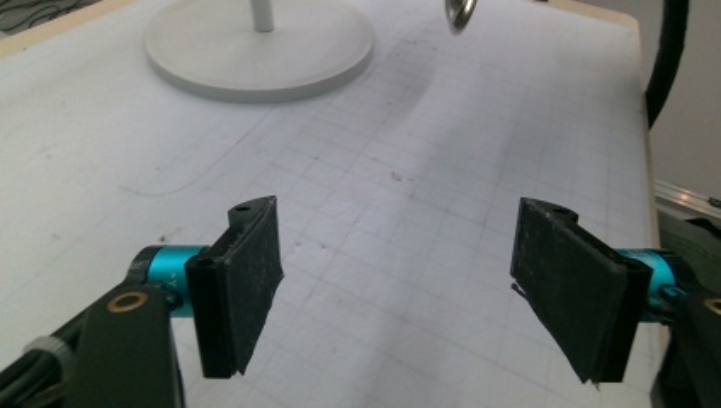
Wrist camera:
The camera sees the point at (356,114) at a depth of 29.0 centimeters.
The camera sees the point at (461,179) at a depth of 25.3 centimeters.
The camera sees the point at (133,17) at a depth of 36.4 centimeters.
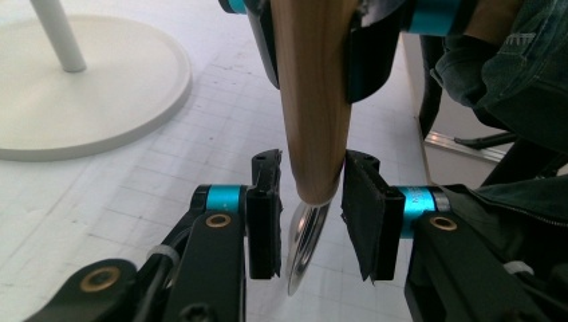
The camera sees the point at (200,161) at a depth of 23.7 centimeters.
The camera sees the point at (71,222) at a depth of 18.9 centimeters.
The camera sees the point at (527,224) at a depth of 33.6 centimeters.
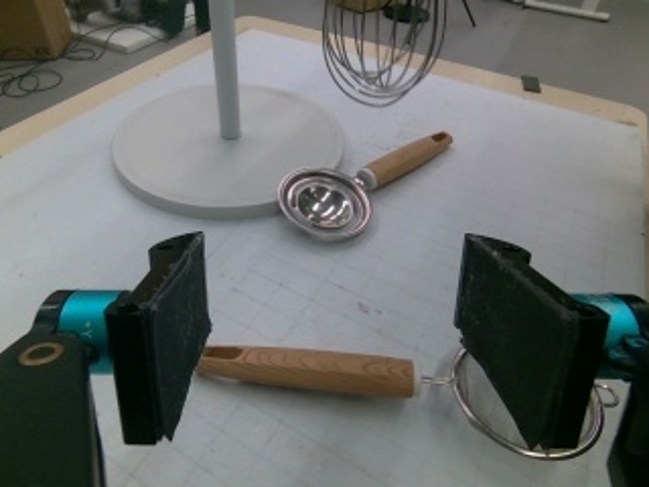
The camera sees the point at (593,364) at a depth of 7.1 centimeters.
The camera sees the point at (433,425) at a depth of 23.5 centimeters.
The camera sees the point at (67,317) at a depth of 7.3 centimeters.
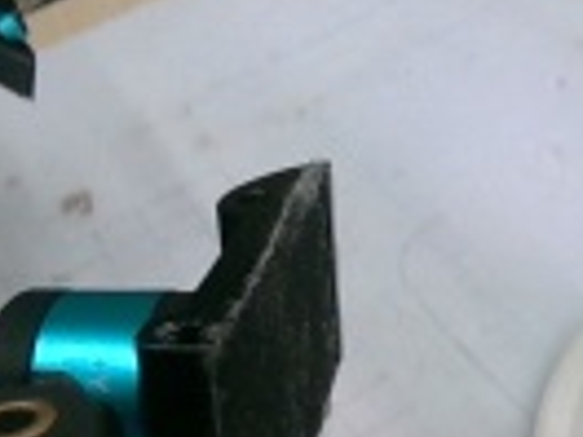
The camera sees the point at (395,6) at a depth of 59.6 centimeters.
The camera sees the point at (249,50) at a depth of 60.4 centimeters.
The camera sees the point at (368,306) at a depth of 42.2 centimeters.
